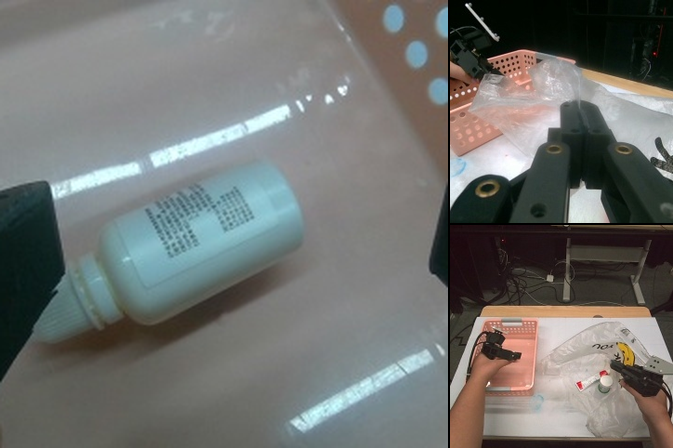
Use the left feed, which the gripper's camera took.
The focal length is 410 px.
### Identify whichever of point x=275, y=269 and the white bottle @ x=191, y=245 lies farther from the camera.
Point x=275, y=269

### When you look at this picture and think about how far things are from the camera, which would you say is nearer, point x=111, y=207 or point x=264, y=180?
Point x=264, y=180

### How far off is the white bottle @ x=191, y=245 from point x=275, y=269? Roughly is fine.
4 centimetres

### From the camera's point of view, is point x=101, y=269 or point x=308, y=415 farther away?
Point x=308, y=415

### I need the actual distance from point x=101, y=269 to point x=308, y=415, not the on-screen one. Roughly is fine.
8 centimetres

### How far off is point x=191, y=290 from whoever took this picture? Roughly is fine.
10 centimetres

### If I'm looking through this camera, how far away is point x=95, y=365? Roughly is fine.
12 centimetres

